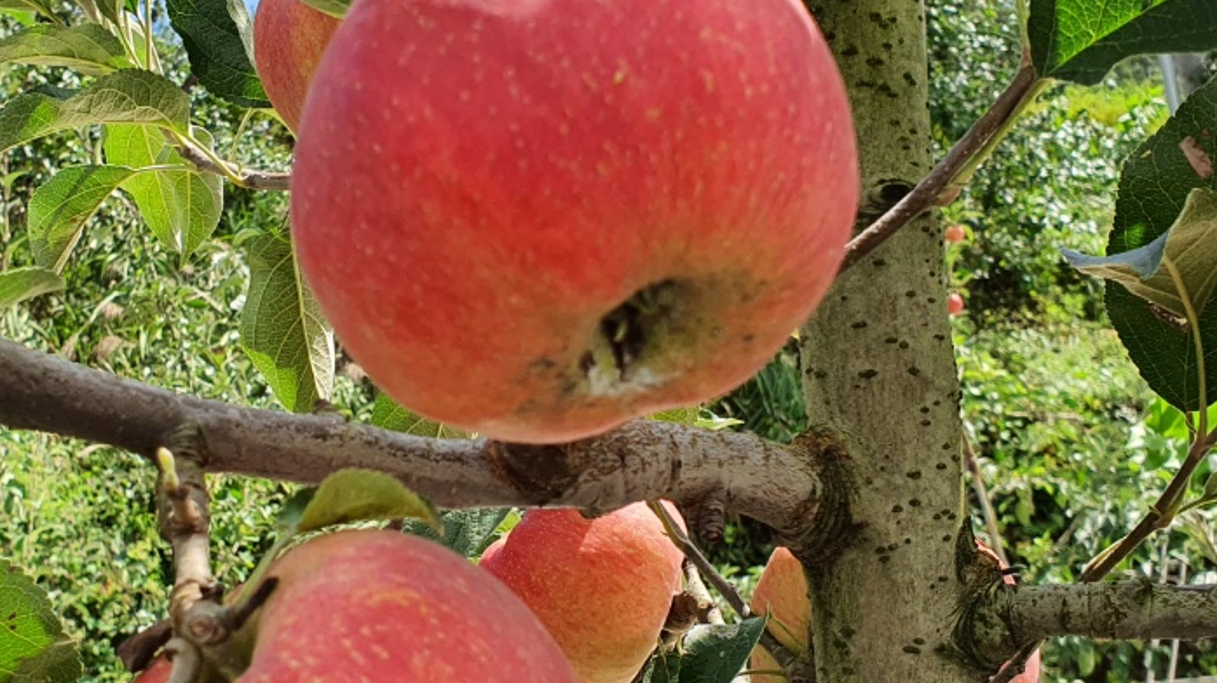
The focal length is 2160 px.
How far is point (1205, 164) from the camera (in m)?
0.429
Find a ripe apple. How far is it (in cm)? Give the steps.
Position in the image: (572, 169)
Edge pixels: (323, 304), (818, 35)
Span in pixels = sqrt((818 - 323)**2 + (304 - 35)**2) = 563 px
True span ~ 7.4 cm
Depth = focal length * true span / span in pixels = 2160 * 7.4 / 563 = 28.4 cm
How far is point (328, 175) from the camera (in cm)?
28.8
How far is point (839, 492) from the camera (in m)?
0.420
